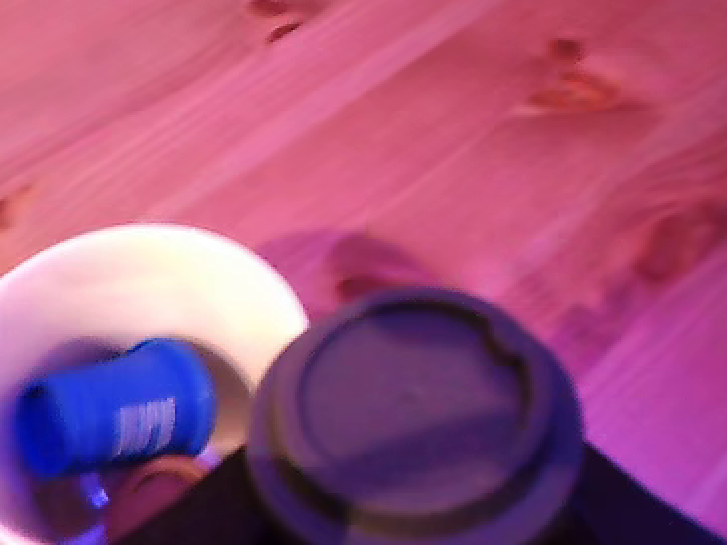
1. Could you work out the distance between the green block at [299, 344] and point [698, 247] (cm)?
I don't see a green block.
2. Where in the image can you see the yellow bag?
There isn't a yellow bag in this view.
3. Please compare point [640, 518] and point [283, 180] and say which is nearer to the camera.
point [640, 518]
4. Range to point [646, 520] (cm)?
Roughly 8.9 cm from the viewpoint.
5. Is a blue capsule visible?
Yep.
